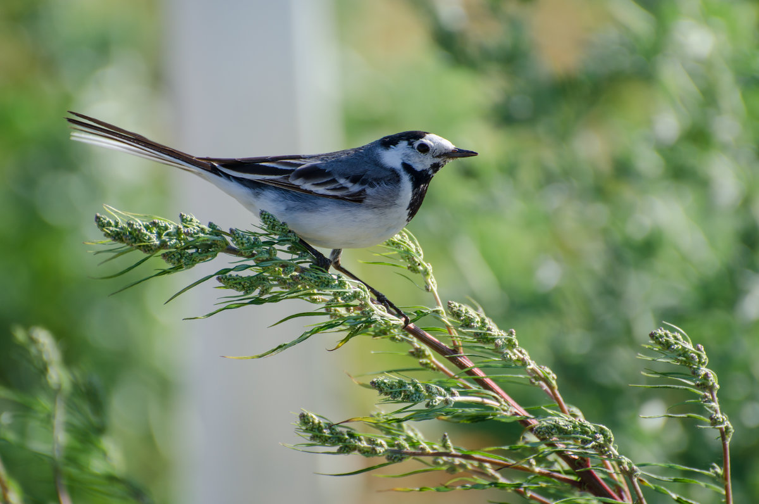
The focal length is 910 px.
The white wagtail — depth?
Somewhere near 39.6 cm.

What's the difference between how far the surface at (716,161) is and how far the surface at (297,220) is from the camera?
Just about 17.6 cm.

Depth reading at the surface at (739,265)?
Its depth is about 49.6 cm.

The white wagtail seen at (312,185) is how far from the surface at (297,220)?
About 1.9 cm apart.

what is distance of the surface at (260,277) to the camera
That's 27.3 cm.

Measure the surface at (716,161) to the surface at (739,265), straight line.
approx 9.2 cm

